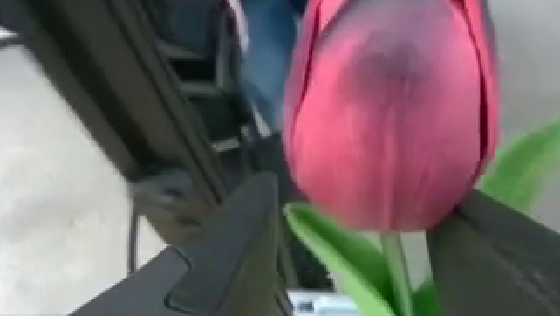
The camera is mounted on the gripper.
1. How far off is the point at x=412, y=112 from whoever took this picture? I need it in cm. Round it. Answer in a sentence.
The point at x=412, y=112 appears at a camera distance of 8 cm.
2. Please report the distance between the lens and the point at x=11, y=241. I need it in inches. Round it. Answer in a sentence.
Along the camera's viewing axis, the point at x=11, y=241 is 67 in out.
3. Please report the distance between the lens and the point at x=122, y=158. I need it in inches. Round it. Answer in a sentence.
The point at x=122, y=158 lies at roughly 7 in from the camera.
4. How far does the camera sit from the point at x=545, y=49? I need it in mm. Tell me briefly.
The depth of the point at x=545, y=49 is 1613 mm.
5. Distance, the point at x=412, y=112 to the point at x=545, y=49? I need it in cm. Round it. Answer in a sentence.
The segment joining the point at x=412, y=112 and the point at x=545, y=49 has a length of 174 cm.
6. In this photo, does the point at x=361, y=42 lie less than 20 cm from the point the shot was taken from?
Yes
